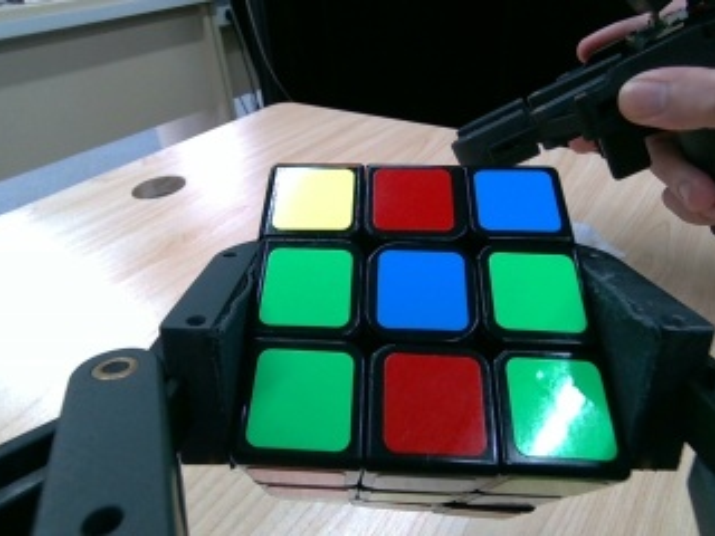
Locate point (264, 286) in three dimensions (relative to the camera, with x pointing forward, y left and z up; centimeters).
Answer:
(9.0, 1.7, -0.4)

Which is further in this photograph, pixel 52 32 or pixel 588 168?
pixel 52 32

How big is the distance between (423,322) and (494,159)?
18.1 centimetres

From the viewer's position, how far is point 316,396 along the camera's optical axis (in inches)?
3.13

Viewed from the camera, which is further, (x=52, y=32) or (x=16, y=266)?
(x=52, y=32)

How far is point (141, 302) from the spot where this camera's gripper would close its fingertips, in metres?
0.243

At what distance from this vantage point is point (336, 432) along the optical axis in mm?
77

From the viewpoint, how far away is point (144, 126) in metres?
1.651

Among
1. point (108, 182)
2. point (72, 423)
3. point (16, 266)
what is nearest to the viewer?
point (72, 423)

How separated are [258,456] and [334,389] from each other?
0.051 feet

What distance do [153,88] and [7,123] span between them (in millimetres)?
463

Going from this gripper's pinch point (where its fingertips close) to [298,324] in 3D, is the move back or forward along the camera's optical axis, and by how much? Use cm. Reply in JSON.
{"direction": "back", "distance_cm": 2.5}

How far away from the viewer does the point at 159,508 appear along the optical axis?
0.047 metres

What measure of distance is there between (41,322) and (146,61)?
5.108 ft

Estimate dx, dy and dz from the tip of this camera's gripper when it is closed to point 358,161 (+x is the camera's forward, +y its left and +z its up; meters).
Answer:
(0.349, 0.009, 0.103)

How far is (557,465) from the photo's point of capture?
7.3cm

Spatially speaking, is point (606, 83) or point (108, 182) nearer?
point (606, 83)

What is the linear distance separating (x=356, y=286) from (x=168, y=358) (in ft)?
0.113

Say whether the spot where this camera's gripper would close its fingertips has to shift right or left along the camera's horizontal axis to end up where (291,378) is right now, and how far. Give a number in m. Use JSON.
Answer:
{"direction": "left", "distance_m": 0.021}

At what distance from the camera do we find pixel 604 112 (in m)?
0.215

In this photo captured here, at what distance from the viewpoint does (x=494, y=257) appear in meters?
0.092

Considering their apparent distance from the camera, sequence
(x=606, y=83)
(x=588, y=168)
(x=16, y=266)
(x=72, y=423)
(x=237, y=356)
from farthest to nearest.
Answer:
(x=588, y=168) > (x=16, y=266) > (x=606, y=83) > (x=237, y=356) > (x=72, y=423)

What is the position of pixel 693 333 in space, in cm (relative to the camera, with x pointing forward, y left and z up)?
(6.7, -4.7, -0.9)

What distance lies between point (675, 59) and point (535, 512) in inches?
7.46

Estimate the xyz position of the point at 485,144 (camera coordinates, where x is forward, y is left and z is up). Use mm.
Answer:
(242, -64, 62)

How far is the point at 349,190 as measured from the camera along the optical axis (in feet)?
0.331

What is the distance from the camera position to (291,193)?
10.2 centimetres
